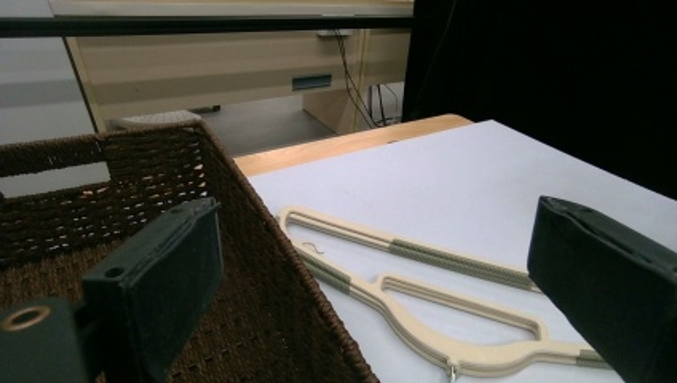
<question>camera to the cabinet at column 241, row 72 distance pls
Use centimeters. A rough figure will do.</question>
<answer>146</answer>
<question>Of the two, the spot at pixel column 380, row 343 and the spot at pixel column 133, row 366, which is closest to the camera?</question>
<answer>spot at pixel column 133, row 366</answer>
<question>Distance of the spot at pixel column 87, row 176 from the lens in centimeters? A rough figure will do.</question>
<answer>130</answer>
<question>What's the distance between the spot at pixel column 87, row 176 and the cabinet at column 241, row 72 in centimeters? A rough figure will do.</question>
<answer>72</answer>
